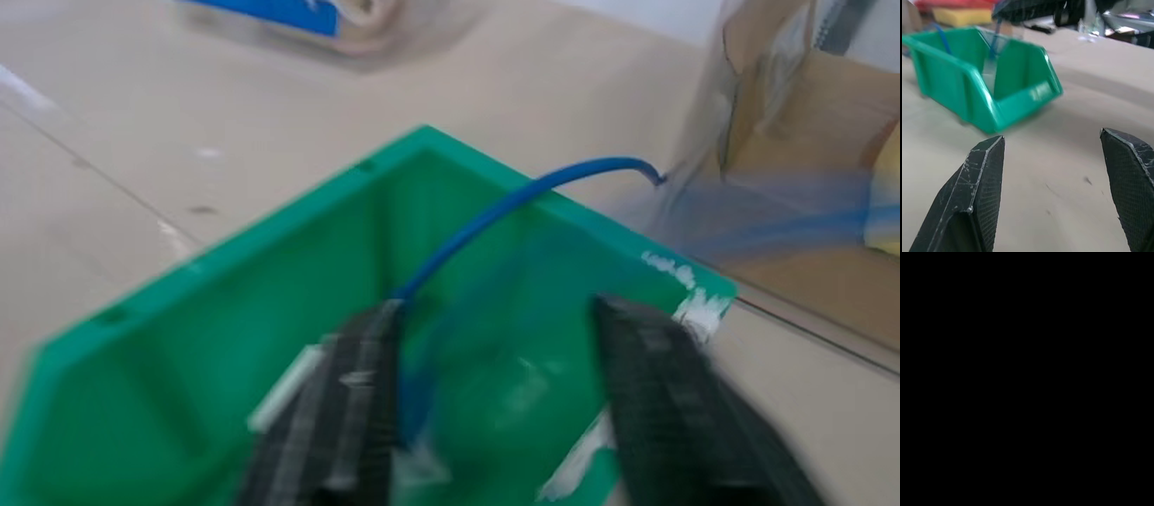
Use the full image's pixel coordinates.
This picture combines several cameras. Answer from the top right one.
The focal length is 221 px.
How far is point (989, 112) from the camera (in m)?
0.220
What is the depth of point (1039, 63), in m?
0.282
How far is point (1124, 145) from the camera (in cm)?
7.7
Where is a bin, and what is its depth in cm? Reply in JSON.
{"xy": [977, 84], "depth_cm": 21.3}
